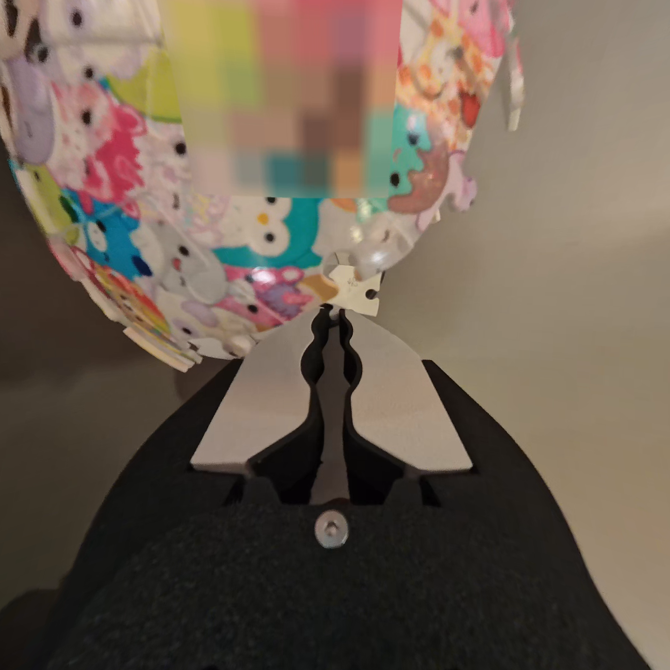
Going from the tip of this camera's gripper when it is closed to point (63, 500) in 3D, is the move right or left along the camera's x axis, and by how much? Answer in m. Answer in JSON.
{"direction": "left", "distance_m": 0.154}

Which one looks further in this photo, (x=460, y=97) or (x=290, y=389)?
(x=290, y=389)

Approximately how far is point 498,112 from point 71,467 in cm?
32.3

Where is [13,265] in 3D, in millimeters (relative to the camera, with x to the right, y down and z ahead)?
(-183, -39, 160)

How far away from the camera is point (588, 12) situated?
0.550ft

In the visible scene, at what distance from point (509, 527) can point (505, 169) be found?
0.189 metres

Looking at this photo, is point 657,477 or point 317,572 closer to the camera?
point 317,572

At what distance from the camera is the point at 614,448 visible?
0.167 metres

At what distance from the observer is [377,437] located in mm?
69

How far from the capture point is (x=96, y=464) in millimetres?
161

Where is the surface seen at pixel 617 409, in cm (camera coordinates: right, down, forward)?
(16.9, 4.4, 16.8)

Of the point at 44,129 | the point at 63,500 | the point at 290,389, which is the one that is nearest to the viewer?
the point at 44,129

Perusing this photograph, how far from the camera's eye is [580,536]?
0.167m

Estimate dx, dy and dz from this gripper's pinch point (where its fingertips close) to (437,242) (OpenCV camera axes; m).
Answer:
(0.061, -0.044, 0.024)

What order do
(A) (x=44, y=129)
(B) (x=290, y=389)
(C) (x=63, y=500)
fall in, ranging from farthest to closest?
(C) (x=63, y=500) > (B) (x=290, y=389) > (A) (x=44, y=129)

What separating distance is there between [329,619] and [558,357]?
18.7 cm

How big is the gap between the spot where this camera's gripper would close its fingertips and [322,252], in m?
0.099

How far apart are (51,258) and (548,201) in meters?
0.292

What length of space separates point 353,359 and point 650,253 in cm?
20.4

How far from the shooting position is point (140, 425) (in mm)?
162

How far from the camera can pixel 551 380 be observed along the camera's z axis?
16.7cm

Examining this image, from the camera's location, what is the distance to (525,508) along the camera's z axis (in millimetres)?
56

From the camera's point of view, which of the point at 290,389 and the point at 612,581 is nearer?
the point at 290,389

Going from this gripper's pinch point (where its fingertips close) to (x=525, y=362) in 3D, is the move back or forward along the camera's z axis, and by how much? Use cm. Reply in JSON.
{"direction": "forward", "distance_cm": 2.4}

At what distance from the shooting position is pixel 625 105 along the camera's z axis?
0.168 metres

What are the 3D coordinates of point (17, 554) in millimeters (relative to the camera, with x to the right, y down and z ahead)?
(-180, 124, 159)

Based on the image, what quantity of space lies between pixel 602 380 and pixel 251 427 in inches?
8.07
